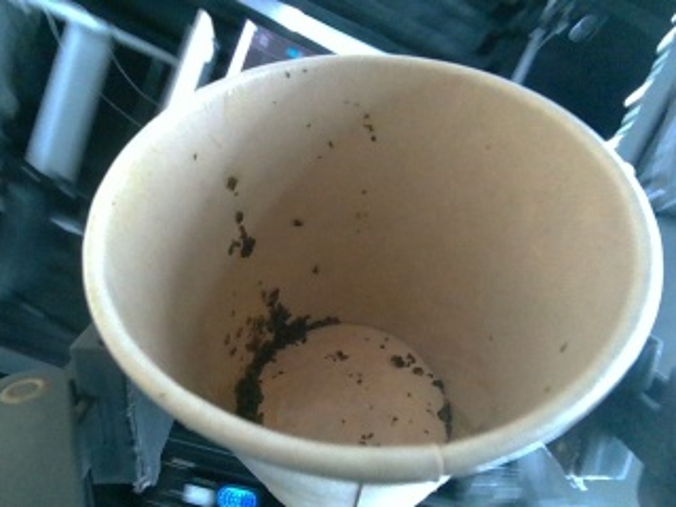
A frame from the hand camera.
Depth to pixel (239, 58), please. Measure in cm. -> I'd estimate 157.6 centimetres.
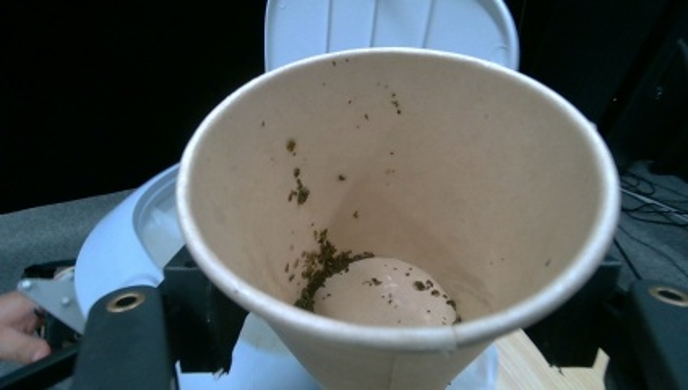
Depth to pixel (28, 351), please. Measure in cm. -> I'd estimate 28.9 centimetres.
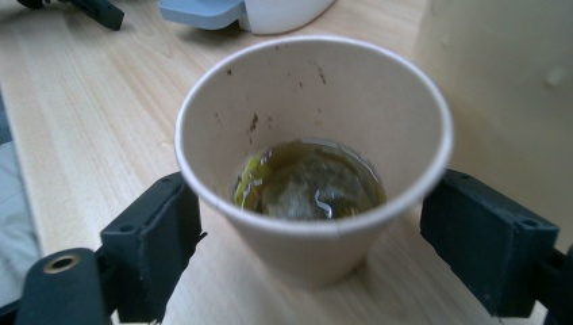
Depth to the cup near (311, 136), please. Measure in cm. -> I'd estimate 12.2 centimetres.
